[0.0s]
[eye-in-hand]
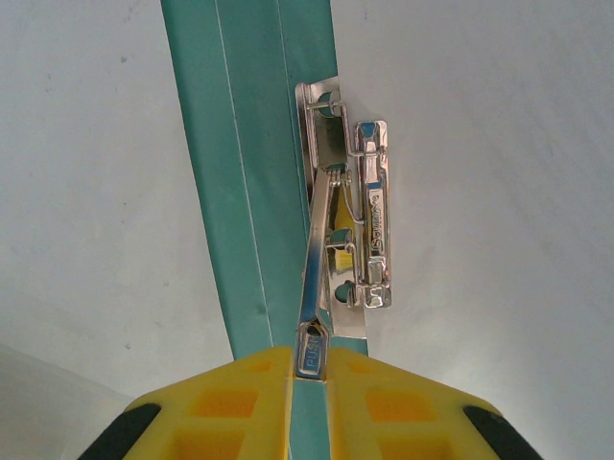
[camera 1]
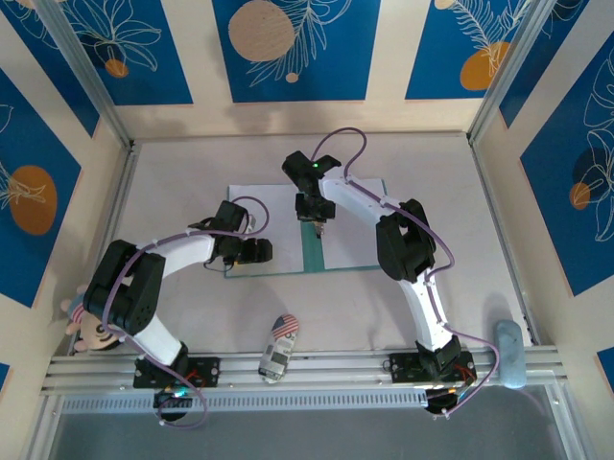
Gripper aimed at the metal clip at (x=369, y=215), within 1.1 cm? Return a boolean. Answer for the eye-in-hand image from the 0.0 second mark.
False
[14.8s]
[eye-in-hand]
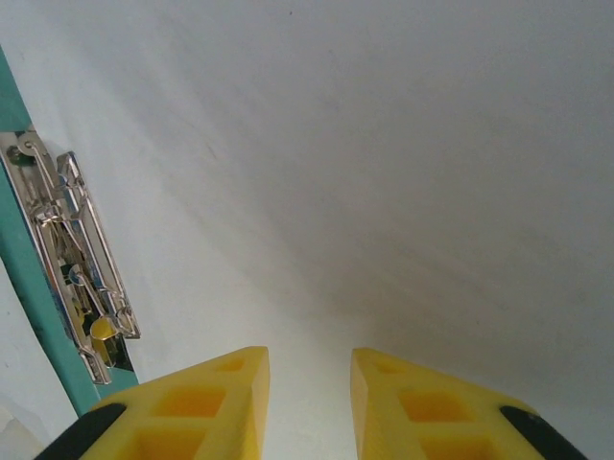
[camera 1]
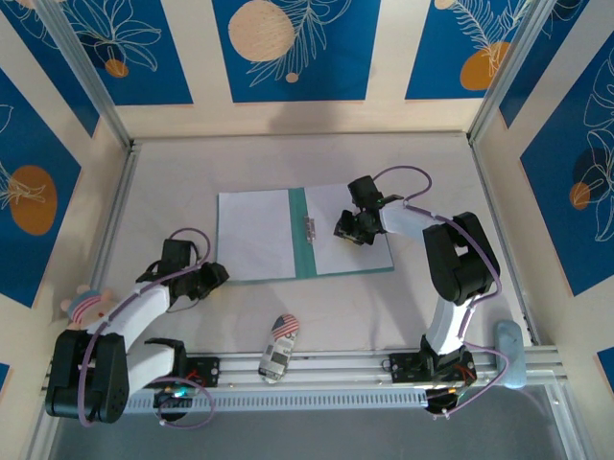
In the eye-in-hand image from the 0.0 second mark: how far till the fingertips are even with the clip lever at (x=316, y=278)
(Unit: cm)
Approximately 1.7 cm
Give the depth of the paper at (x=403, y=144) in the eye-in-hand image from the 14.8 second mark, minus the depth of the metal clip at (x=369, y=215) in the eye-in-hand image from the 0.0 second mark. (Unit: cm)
-5.0 cm
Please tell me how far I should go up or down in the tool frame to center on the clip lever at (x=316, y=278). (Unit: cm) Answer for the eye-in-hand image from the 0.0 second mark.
1.4 cm up
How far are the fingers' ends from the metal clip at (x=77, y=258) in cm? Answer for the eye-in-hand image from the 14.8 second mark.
Approximately 10.0 cm
